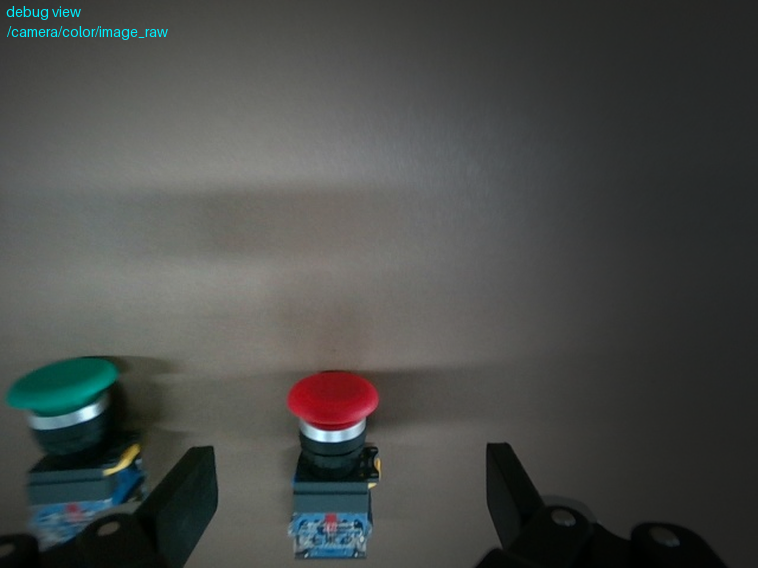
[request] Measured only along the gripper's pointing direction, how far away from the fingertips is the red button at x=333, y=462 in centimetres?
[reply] around 2.6 centimetres
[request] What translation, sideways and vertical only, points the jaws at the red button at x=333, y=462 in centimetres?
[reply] left: 0.9 centimetres, then down: 1.8 centimetres
